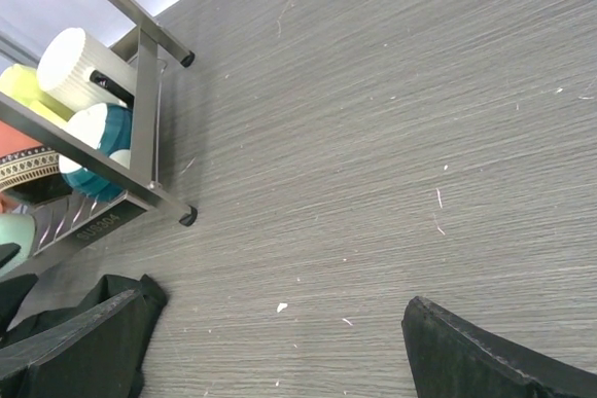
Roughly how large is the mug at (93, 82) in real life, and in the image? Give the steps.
True size ≈ 10.9 cm
Edges: (47, 48), (124, 104)
Size in the image = √((124 - 47)² + (104 - 48)²) = 95 px
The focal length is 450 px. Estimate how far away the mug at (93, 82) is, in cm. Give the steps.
Distance from the camera = focal length × true size / size in the image = 450 × 10.9 / 95 = 51.6 cm
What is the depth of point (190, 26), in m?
0.649
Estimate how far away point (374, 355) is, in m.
0.315
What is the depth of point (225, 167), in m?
0.487
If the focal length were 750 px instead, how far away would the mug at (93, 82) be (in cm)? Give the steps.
Distance from the camera = focal length × true size / size in the image = 750 × 10.9 / 95 = 86.1 cm
